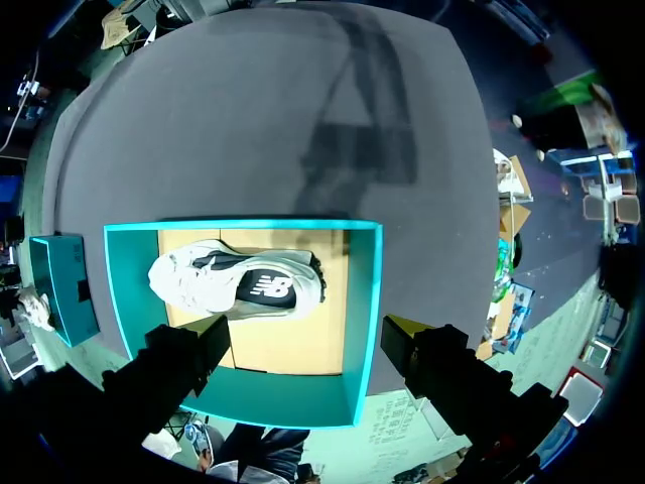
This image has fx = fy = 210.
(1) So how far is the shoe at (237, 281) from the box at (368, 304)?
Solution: 15.1 centimeters.
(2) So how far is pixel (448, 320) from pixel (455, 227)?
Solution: 19.4 centimeters.
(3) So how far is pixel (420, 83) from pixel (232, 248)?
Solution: 49.8 centimeters.
